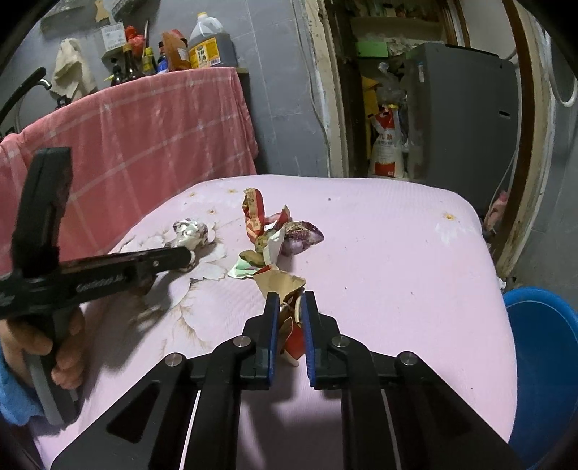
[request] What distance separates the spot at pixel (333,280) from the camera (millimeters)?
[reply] 153 millimeters
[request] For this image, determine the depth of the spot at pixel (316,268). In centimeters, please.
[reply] 16.6 centimeters
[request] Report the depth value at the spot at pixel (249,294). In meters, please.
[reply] 0.150 meters
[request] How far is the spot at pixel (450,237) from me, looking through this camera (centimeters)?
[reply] 15.5 centimeters
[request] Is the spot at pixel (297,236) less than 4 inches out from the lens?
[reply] no
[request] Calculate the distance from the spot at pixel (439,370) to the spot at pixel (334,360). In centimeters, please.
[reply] 6.8 centimeters
